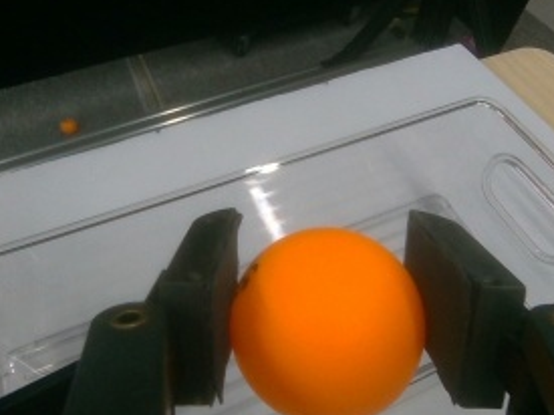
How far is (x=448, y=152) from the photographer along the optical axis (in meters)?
0.275

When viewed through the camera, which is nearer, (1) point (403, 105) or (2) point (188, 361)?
(2) point (188, 361)

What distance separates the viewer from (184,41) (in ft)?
4.369

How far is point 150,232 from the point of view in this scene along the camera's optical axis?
24.2 cm

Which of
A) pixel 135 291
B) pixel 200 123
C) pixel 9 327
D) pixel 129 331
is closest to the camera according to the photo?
pixel 129 331

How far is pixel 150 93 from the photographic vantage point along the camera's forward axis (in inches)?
49.69

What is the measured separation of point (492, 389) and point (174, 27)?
53.23 inches

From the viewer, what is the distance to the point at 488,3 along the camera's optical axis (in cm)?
114.4

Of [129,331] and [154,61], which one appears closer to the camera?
[129,331]

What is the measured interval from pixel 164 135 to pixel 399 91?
17.0 centimetres

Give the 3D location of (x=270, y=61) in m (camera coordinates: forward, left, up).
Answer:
(1.369, 0.019, 0.454)

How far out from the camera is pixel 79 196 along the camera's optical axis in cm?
26.1

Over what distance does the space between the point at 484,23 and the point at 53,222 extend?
1.232 meters

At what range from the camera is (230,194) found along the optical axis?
0.848 ft

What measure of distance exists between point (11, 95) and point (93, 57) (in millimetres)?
261

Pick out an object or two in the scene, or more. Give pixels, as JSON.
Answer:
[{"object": "orange ball", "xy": [329, 325]}]

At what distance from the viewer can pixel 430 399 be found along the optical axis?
0.644 ft

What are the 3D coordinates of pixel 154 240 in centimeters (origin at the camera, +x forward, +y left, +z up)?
(24.0, 6.7, -1.8)
